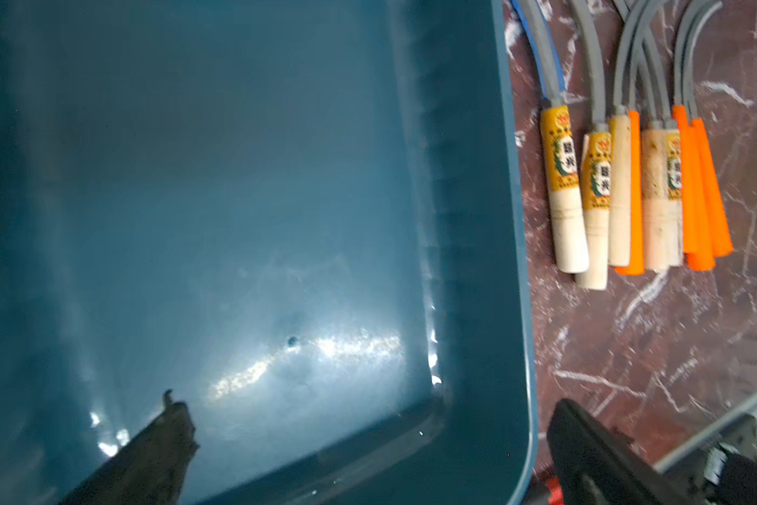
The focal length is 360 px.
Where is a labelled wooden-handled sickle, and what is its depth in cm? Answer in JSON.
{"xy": [555, 119], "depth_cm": 29.5}
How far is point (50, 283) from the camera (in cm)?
16.9
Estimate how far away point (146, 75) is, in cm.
18.6
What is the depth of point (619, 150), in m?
0.325
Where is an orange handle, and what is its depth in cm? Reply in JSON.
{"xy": [714, 202], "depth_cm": 39.7}
